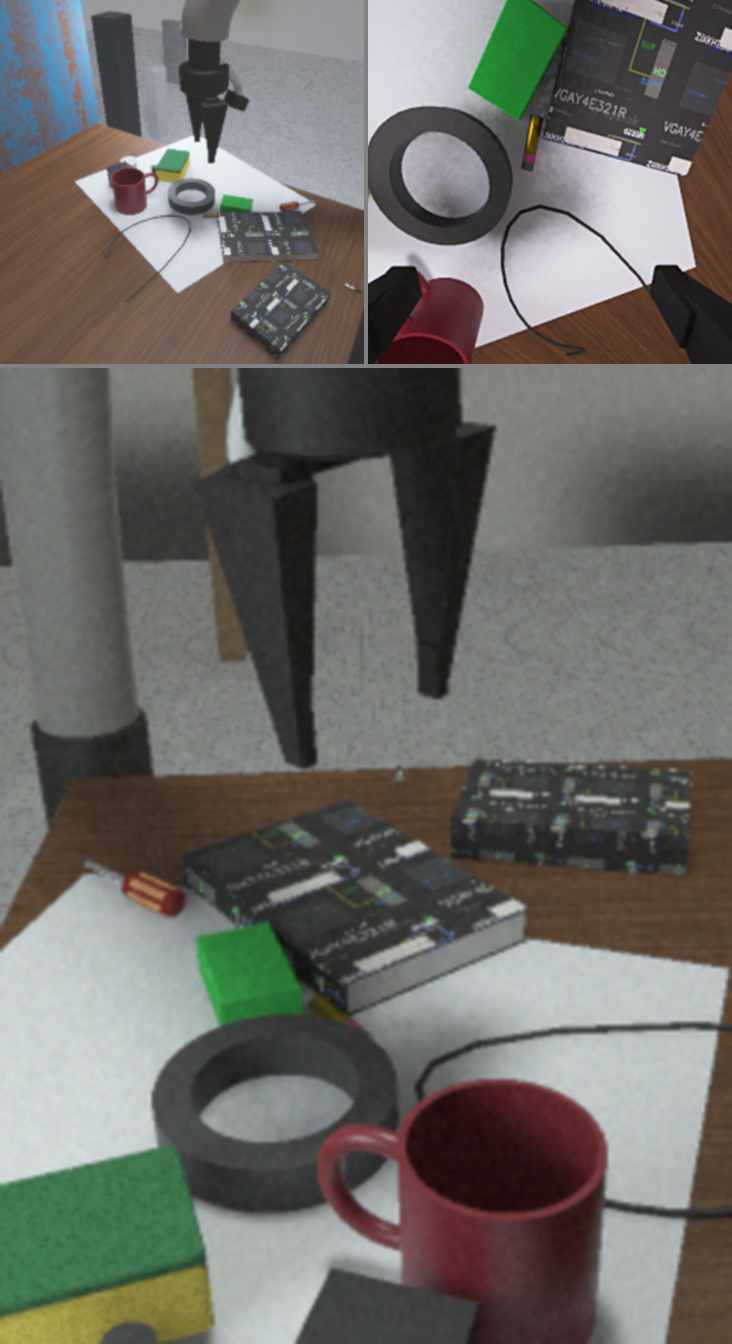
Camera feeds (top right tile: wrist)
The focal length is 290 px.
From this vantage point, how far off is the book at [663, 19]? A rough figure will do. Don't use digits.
Twenty-two centimetres
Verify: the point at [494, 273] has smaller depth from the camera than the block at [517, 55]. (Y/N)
N
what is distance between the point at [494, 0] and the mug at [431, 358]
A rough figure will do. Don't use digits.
Thirty-one centimetres
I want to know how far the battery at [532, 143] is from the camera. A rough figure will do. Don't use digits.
Twenty-four centimetres
